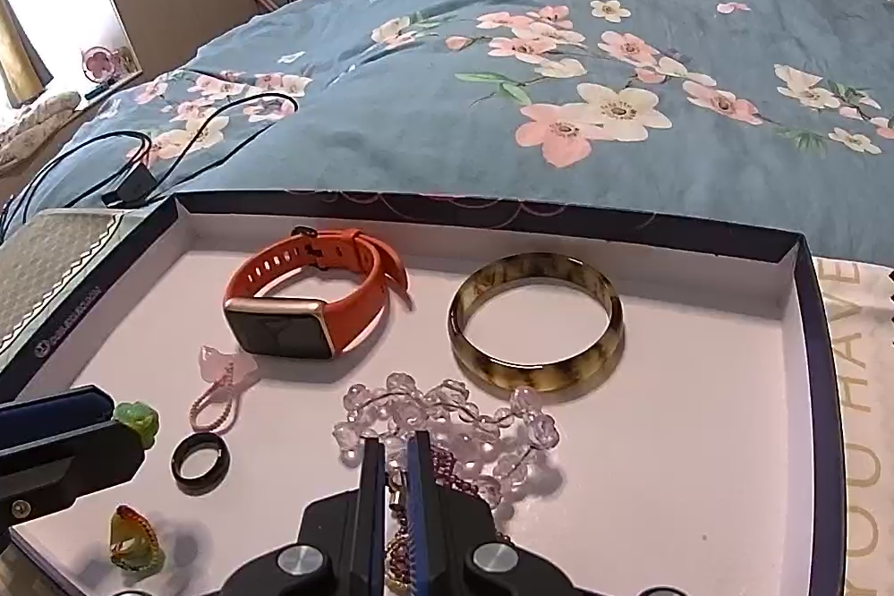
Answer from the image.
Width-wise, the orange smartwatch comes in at 0.070m.
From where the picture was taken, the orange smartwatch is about 0.195m away.
